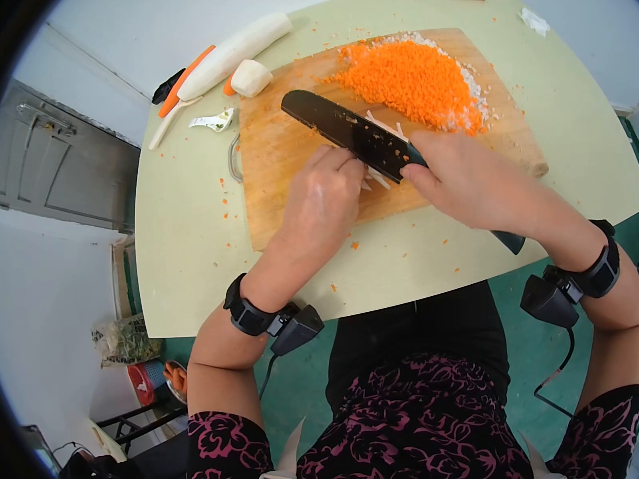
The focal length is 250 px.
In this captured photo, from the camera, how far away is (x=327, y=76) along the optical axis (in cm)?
28.7

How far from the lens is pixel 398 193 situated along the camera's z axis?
0.243 meters

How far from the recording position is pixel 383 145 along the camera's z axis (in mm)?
199

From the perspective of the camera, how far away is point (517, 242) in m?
0.157

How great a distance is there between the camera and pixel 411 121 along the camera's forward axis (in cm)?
24.6

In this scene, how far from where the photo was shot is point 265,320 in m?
0.230

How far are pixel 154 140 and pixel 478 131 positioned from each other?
0.556m

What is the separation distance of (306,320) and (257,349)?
0.234 feet

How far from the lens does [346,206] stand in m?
0.193

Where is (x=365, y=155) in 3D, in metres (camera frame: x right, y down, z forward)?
(0.046, -0.086, 0.237)

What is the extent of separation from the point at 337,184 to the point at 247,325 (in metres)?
0.161

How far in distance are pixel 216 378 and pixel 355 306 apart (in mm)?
177

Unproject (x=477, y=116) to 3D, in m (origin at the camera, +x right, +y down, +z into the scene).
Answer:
(0.180, -0.148, 0.218)

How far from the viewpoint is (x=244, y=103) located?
1.063 feet

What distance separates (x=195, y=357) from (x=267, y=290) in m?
0.147

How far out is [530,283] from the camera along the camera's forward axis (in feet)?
0.456

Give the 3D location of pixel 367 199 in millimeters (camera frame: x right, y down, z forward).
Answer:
(50, -42, 253)
